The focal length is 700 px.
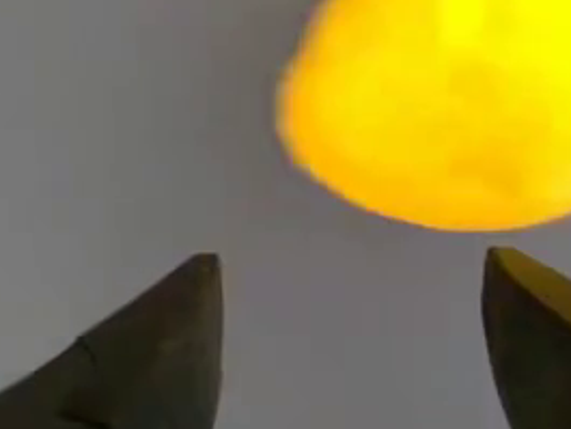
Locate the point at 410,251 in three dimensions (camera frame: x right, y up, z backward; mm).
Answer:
(36, -10, -206)

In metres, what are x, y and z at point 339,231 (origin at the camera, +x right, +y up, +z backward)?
(0.015, -0.005, -0.203)

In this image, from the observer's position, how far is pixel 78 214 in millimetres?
198

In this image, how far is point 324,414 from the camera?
0.727 ft

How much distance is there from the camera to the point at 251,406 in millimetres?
220

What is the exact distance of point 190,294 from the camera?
8.9cm

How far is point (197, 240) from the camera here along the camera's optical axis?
0.202m

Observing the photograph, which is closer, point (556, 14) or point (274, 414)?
point (556, 14)

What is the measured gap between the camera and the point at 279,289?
0.208 m

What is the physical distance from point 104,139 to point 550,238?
131 millimetres

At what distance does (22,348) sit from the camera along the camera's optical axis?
0.211m

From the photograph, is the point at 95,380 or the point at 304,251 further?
the point at 304,251

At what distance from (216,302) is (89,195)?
0.109 m

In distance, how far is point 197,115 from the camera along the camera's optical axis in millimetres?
191

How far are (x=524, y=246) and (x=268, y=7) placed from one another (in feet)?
0.331

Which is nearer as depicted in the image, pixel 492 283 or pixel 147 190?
pixel 492 283

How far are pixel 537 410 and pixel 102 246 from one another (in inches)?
5.57
